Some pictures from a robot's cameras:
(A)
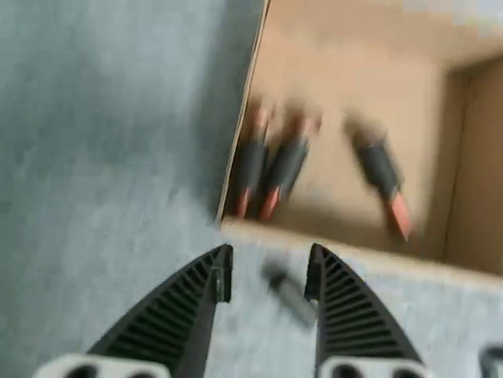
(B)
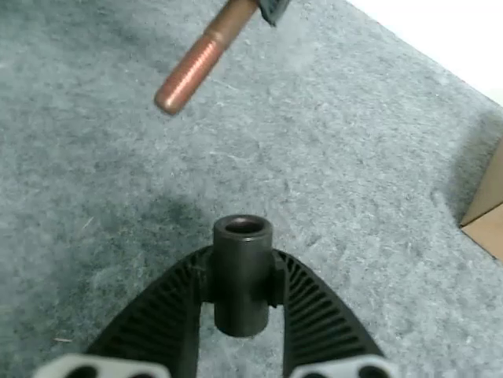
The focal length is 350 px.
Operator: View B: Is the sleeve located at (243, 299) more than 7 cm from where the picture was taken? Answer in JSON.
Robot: {"answer": true}
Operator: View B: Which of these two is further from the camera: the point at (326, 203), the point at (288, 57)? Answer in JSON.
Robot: {"answer": "point at (288, 57)"}
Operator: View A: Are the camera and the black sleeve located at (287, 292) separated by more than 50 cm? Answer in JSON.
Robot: {"answer": false}
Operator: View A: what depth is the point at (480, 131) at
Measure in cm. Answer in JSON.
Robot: {"answer_cm": 23.5}
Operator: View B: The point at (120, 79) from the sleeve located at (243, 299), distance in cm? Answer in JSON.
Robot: {"answer_cm": 19.2}
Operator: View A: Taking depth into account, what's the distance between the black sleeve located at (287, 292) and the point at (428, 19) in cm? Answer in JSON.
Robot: {"answer_cm": 18.5}
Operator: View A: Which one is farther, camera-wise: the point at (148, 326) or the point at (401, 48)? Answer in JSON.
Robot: {"answer": "point at (401, 48)"}
